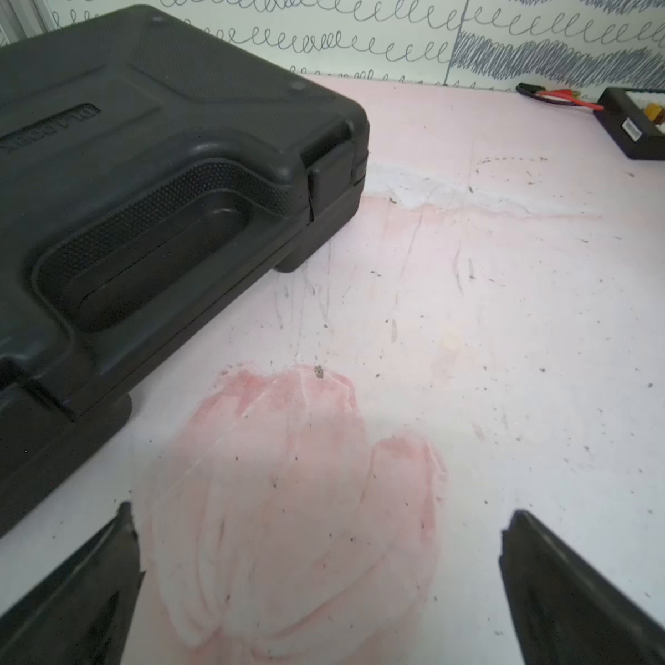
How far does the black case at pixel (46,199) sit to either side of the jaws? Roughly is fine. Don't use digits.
left by four inches
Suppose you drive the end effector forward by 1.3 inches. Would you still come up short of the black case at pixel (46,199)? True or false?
true
